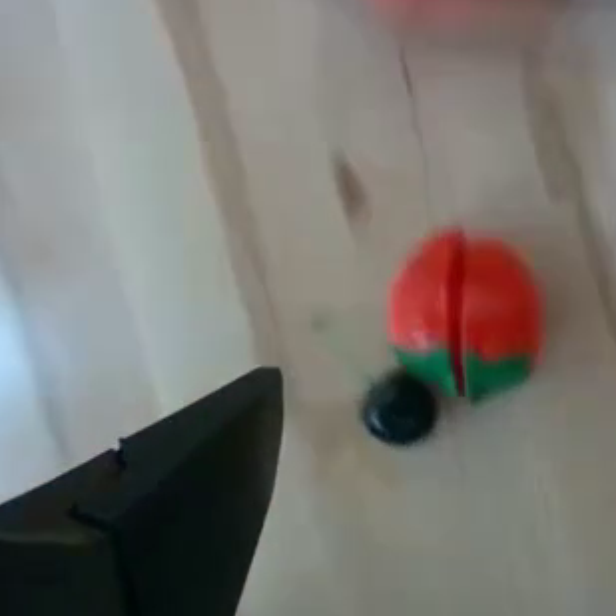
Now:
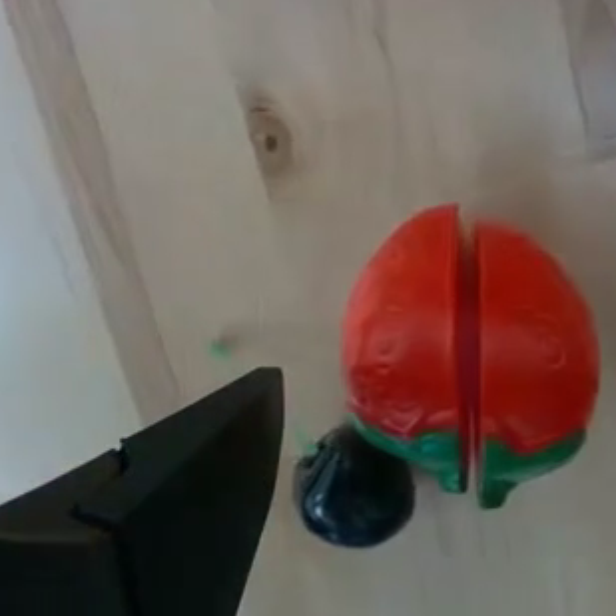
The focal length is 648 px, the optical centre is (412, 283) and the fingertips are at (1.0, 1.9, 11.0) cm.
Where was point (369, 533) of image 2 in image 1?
[410, 433]
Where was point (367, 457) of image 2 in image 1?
[405, 386]
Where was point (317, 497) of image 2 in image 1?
[375, 415]
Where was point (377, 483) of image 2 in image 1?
[413, 402]
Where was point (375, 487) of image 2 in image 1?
[411, 405]
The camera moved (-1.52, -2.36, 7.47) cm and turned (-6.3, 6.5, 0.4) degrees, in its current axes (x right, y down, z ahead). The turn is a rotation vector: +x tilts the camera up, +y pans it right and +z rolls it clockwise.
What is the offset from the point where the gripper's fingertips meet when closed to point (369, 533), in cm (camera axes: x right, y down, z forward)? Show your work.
Match in image 1: (410, 433)
Lens distortion: small
Without the rotation = (410, 433) rotated by (6.3, -6.5, -0.4) degrees = (338, 360)
Disparity in y = 360 − 533 = -173 px
Pixels from centre = 360 − 283 = 77 px
Depth = (focal length × move down − pixels from centre × move ahead) ÷ disparity = (648 × (-2.36) − 77 × 7.47) ÷ (-173) = (-1529.28 − 575.19) ÷ (-173) = -2104.47 ÷ (-173) = 12.2 cm
Right of the camera = (x − centre x) × depth ÷ focal length = (369 − 412) × 12.2 ÷ 648 = -0.8 cm
Down from the camera = (y − centre y) × depth ÷ focal length = (533 − 283) × 12.2 ÷ 648 = 4.7 cm
Offset = (right, down, depth) − fingertips = (-0.8, 4.7, 12.2) − (1.0, 1.9, 11.0) = (-1.8, 2.8, 1.2) cm
Between the fingers? no
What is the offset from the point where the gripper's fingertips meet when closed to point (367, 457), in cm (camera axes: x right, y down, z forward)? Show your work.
Match in image 1: (405, 386)
Lens distortion: small
Without the rotation = (405, 386) rotated by (6.3, -6.5, -0.4) degrees = (332, 315)
Disparity in y = 315 − 457 = -142 px
Pixels from centre = 315 − 283 = 32 px
Depth = (focal length × move down − pixels from centre × move ahead) ÷ disparity = (648 × (-2.36) − 32 × 7.47) ÷ (-142) = (-1529.28 − 239.04) ÷ (-142) = -1768.32 ÷ (-142) = 12.5 cm
Right of the camera = (x − centre x) × depth ÷ focal length = (367 − 412) × 12.5 ÷ 648 = -0.9 cm
Down from the camera = (y − centre y) × depth ÷ focal length = (457 − 283) × 12.5 ÷ 648 = 3.4 cm
Offset = (right, down, depth) − fingertips = (-0.9, 3.4, 12.5) − (1.0, 1.9, 11.0) = (-1.9, 1.5, 1.5) cm
Between the fingers? no
